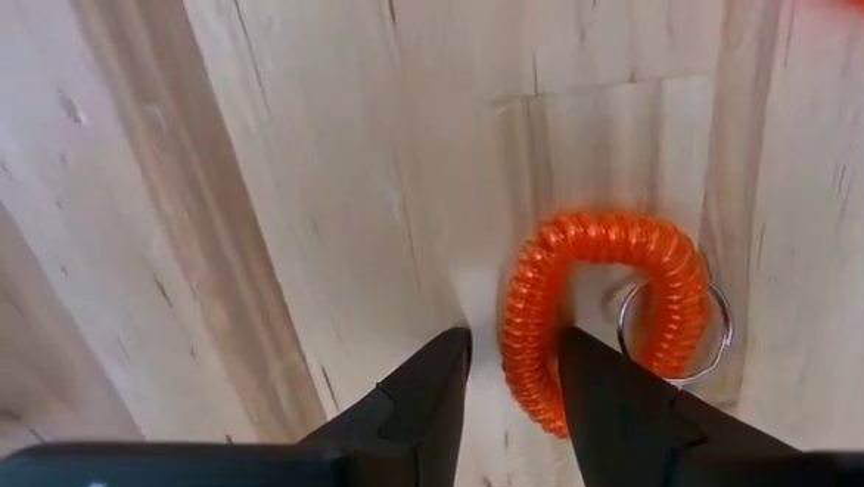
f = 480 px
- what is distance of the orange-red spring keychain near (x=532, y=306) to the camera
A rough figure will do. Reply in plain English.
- It's roughly 8cm from the lens.
